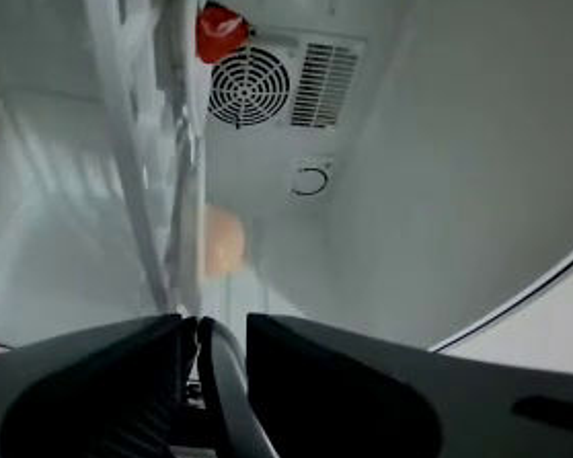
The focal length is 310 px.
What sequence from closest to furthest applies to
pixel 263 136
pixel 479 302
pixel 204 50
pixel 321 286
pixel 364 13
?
pixel 204 50 < pixel 479 302 < pixel 364 13 < pixel 263 136 < pixel 321 286

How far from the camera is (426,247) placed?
230mm

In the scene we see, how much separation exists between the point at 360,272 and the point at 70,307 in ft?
0.96

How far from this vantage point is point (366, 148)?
30.5 centimetres

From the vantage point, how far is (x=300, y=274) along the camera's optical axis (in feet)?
1.15

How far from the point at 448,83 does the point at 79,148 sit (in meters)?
0.35

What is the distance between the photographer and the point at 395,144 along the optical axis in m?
0.26

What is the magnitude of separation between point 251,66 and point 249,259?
204mm

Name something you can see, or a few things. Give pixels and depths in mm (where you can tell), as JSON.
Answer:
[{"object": "white shelf", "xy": [124, 19]}, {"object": "fan grille", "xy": [253, 85], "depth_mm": 240}]

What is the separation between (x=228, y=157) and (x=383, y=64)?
0.577 feet

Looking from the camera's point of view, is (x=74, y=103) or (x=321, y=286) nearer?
(x=74, y=103)

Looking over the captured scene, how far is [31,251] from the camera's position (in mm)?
279

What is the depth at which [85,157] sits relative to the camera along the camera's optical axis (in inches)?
11.46

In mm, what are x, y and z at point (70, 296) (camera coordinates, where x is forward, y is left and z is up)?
(270, 214, -78)

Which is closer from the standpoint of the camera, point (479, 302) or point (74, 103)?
point (479, 302)

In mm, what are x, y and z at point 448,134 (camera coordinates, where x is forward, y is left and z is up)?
(198, -111, 59)

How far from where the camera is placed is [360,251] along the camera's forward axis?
322 millimetres

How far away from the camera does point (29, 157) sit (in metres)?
0.27
